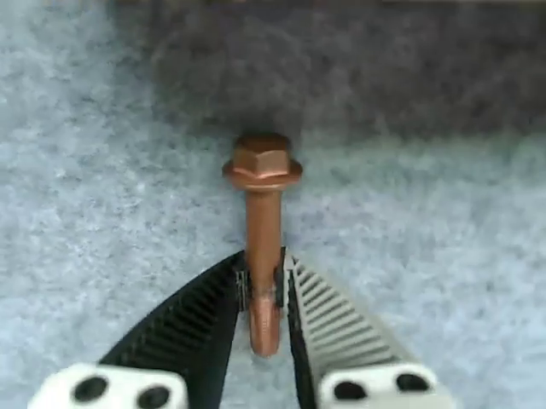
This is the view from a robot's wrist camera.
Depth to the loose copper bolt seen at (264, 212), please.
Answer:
9.6 cm.
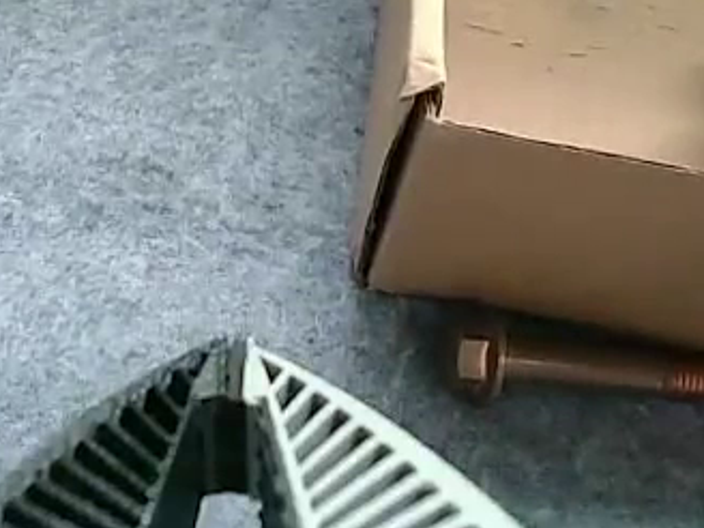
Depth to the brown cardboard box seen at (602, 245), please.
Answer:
17.1 cm.
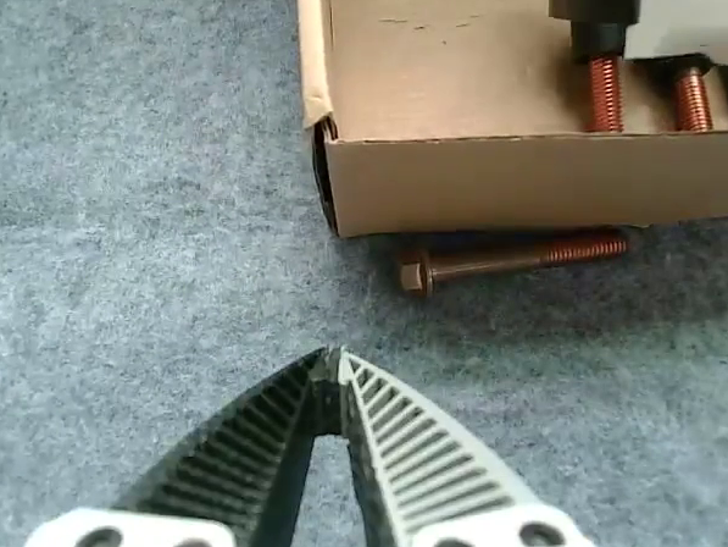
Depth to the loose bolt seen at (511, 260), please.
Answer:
15.4 cm.
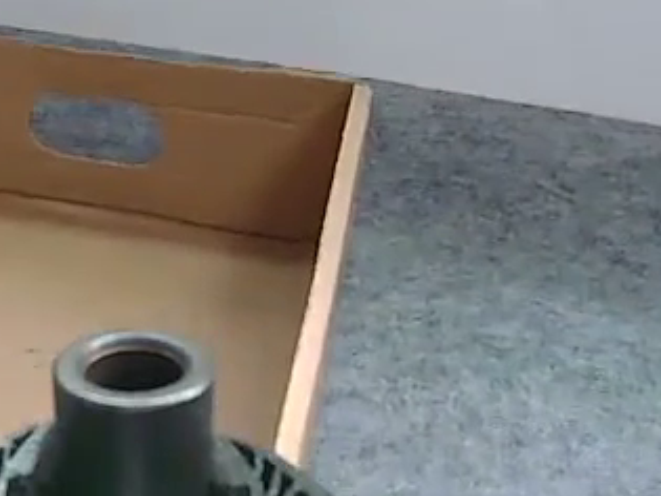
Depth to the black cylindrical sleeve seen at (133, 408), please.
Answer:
10.2 cm.
